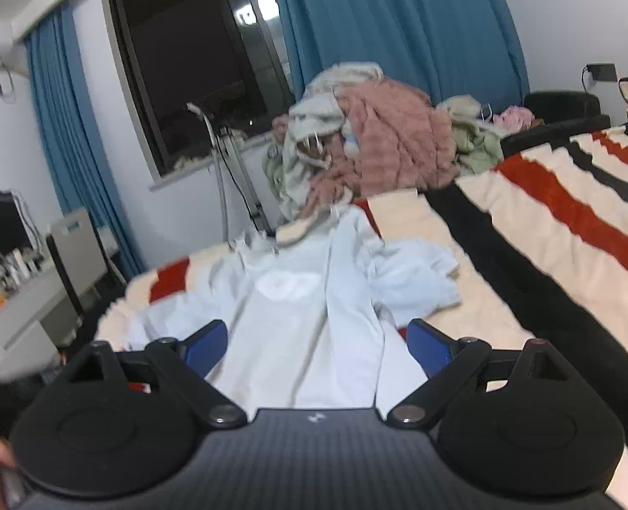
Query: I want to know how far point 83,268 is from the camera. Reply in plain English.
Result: 1.20 m.
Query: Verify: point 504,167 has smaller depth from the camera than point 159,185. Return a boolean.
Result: True
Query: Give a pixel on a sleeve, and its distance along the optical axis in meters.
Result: 414,278, 0.41 m
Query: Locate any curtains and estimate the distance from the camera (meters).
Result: 397,33, 1.35 m
